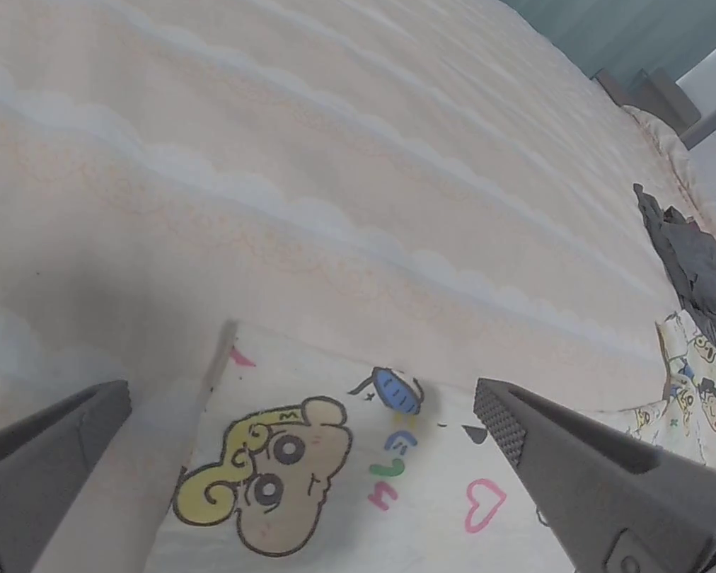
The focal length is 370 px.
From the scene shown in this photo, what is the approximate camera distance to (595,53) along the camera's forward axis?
1230 millimetres

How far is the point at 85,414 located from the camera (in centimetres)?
6.6

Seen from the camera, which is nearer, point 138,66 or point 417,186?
point 138,66

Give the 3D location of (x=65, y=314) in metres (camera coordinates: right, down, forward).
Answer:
(-0.076, 0.011, 0.079)

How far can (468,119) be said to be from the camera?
0.836ft

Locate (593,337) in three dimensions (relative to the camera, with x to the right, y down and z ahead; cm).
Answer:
(15.4, 3.8, 22.7)

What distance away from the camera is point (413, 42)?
0.884 feet

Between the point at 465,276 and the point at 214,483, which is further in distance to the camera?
the point at 465,276

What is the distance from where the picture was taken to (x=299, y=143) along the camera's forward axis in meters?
0.148

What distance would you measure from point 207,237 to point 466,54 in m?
0.358

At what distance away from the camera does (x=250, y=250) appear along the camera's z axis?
11.6 cm

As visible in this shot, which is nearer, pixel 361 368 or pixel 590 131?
pixel 361 368

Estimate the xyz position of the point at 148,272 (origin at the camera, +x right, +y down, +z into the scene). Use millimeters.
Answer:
(-60, -2, 96)

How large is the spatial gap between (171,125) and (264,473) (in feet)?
0.394

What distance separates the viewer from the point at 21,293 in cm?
7.3

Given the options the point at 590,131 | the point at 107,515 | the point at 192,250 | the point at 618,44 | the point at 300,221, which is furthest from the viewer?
the point at 618,44

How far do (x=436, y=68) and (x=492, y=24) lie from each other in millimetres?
386

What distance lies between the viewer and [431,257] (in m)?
0.165

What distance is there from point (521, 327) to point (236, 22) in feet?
0.728

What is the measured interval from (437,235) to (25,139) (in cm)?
17.4

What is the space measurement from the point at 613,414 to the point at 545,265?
0.102m

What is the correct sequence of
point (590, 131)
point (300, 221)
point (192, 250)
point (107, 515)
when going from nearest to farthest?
point (107, 515), point (192, 250), point (300, 221), point (590, 131)

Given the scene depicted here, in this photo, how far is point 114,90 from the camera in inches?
4.17
